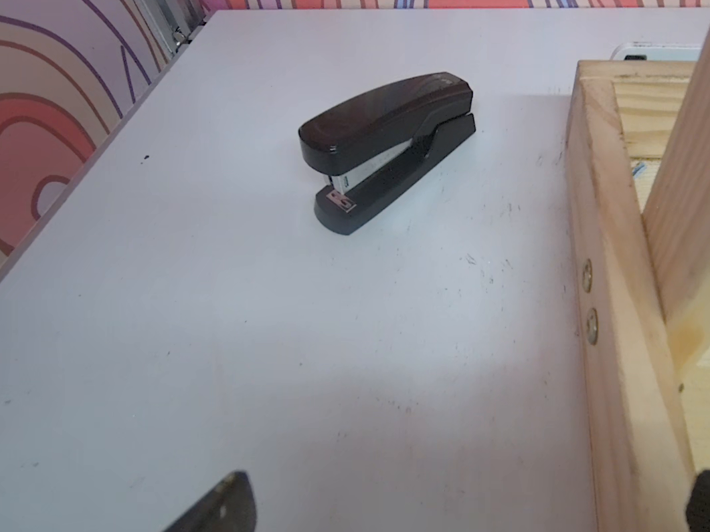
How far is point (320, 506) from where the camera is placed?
0.545 feet

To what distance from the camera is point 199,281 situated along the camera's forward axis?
242mm

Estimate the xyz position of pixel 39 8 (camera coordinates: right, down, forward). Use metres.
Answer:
(-0.195, -0.157, 0.345)

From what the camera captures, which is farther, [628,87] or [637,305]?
[628,87]

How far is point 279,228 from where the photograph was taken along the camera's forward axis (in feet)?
0.821

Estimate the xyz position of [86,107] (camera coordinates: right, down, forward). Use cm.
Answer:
(-18.4, -10.8, 37.7)

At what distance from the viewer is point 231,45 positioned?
14.93 inches

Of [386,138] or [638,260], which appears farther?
[386,138]

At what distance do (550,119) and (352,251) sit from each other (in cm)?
14.2

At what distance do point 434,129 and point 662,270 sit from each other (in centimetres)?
14.1

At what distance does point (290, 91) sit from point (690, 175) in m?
0.273

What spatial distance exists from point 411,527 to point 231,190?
0.193 meters

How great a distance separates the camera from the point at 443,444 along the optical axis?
0.164m

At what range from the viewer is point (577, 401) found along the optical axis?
0.511 ft

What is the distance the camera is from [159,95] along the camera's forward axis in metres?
0.356

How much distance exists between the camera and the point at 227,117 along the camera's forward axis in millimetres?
322

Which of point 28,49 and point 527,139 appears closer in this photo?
point 527,139

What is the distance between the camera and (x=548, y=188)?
22.0cm

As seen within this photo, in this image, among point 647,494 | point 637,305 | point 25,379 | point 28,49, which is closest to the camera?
point 647,494

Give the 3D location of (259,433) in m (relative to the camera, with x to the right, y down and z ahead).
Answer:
(-0.033, 0.059, 0.189)

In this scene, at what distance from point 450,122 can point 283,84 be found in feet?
0.476

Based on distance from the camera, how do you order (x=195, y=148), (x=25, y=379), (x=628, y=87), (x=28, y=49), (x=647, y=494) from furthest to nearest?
(x=28, y=49), (x=195, y=148), (x=25, y=379), (x=628, y=87), (x=647, y=494)

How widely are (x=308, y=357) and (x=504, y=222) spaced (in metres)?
0.109
